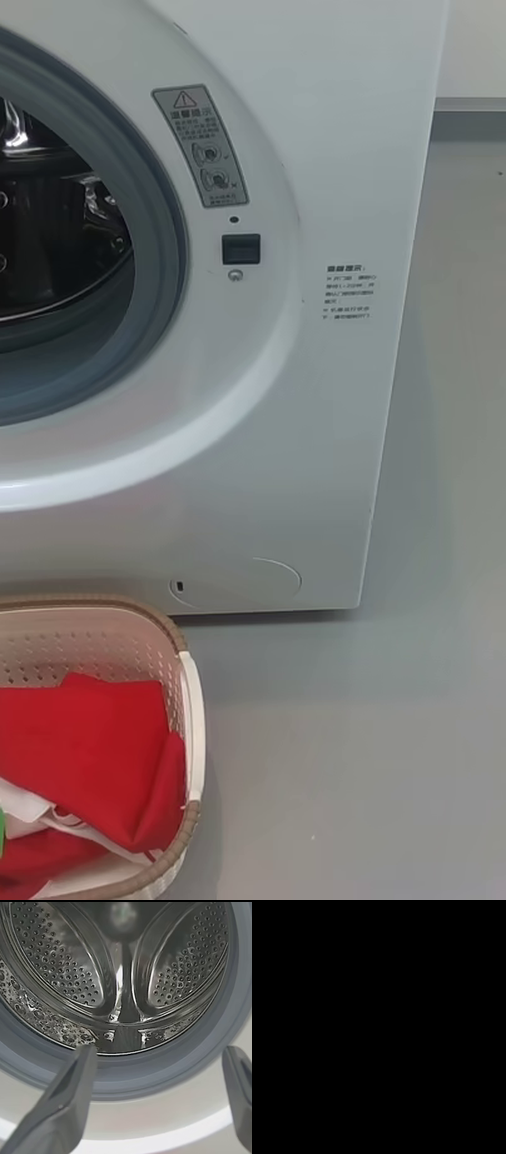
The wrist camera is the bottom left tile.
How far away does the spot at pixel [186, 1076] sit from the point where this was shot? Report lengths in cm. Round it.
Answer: 36
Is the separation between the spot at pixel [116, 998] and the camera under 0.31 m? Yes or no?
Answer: no
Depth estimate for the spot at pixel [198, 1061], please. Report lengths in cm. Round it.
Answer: 34
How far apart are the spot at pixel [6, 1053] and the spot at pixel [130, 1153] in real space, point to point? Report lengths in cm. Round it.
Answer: 19
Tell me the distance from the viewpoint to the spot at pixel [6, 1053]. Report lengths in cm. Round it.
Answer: 35
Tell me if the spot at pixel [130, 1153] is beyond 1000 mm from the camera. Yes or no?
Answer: no
